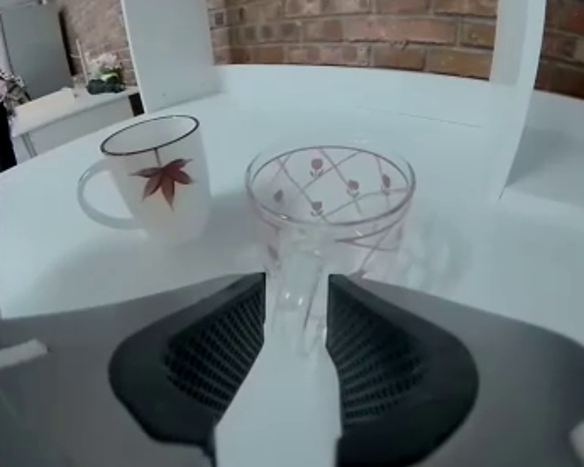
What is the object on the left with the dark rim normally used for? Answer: It is normally used for drinking hot drinks such as tea or coffee.
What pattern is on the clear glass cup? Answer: Pink crisscrossing lines with small flowers
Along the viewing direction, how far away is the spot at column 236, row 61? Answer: around 65.4 centimeters
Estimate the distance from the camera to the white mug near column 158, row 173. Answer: around 16.0 centimeters
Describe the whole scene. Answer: A gripper with two black, ridged fingers reaches over a white surface towards a clear glass cup. Another cup with a handle stands to the left. Brick walls and a white piece of furniture can be seen in the background.
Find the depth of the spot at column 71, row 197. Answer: around 28.9 centimeters
